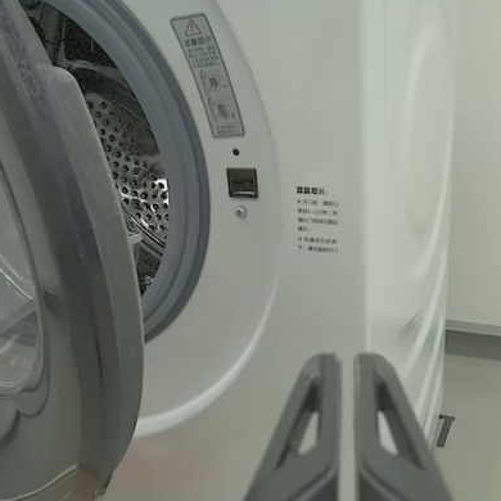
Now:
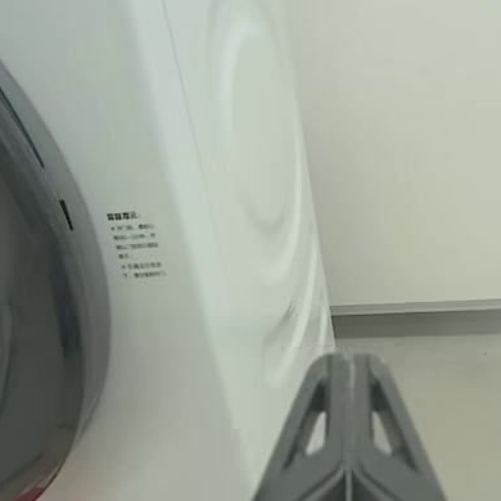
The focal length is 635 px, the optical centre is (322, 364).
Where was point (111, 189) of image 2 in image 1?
[304, 164]
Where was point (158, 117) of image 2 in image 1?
[364, 103]
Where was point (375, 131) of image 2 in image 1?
out of view
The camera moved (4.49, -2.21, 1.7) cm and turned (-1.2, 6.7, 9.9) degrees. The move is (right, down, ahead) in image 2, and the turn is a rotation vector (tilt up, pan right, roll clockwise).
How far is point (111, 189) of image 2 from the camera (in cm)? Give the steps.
In image 1: (304, 164)
Lens distortion: small
Without the rotation = (304, 164) rotated by (1.2, -6.7, -9.9) degrees = (193, 159)
Shift in x = 193 − 111 = 82 px
Pixels from centre = 193 − 322 = -129 px
Depth = (focal length × move right − pixels from centre × move ahead) ÷ shift = (635 × 4.49 − (-129) × 1.7) ÷ 82 = (2851.15 − (-219.3)) ÷ 82 = 3070.45 ÷ 82 = 37.4 cm
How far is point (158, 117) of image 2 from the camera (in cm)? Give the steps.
In image 1: (364, 103)
Lens distortion: small
Without the rotation = (364, 103) rotated by (1.2, -6.7, -9.9) degrees = (243, 90)
Shift in x = 243 − 158 = 85 px
Pixels from centre = 243 − 322 = -79 px
Depth = (focal length × move right − pixels from centre × move ahead) ÷ shift = (635 × 4.49 − (-79) × 1.7) ÷ 85 = (2851.15 − (-134.3)) ÷ 85 = 2985.45 ÷ 85 = 35.1 cm
